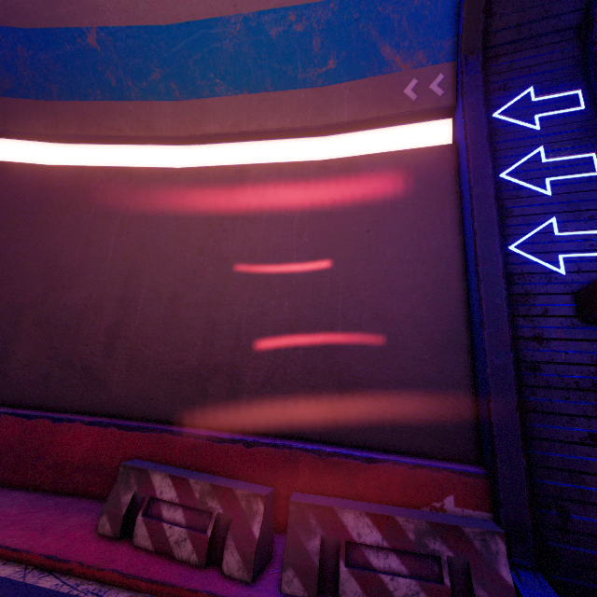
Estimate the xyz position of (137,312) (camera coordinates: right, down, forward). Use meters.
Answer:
(-3.76, 0.34, 6.98)

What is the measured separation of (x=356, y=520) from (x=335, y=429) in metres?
1.94

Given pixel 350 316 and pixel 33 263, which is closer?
pixel 350 316

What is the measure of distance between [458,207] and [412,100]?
8.94 feet

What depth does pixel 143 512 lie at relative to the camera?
417cm

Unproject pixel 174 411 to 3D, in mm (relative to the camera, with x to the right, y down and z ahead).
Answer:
(-2560, 2348, 6184)

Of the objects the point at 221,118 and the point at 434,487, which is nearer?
the point at 434,487

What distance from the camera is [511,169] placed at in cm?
543

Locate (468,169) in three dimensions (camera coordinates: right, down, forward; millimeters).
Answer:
(3114, -2364, 5461)

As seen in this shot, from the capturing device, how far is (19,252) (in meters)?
7.68

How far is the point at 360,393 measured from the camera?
5586 millimetres

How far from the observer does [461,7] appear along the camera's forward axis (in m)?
5.86

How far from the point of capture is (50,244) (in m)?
7.67

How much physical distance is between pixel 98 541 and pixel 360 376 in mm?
4606

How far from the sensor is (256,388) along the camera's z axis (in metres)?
6.04

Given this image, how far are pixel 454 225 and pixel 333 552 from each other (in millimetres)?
5816

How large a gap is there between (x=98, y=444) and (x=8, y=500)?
1.41 meters

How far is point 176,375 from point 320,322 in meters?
3.28

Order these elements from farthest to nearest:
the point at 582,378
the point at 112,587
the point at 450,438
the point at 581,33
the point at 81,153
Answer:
the point at 81,153 → the point at 581,33 → the point at 450,438 → the point at 582,378 → the point at 112,587

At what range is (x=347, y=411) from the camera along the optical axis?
18.2ft

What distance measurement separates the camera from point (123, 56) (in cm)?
764

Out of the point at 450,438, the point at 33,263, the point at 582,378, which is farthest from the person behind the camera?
the point at 33,263

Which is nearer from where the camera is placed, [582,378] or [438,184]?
[582,378]
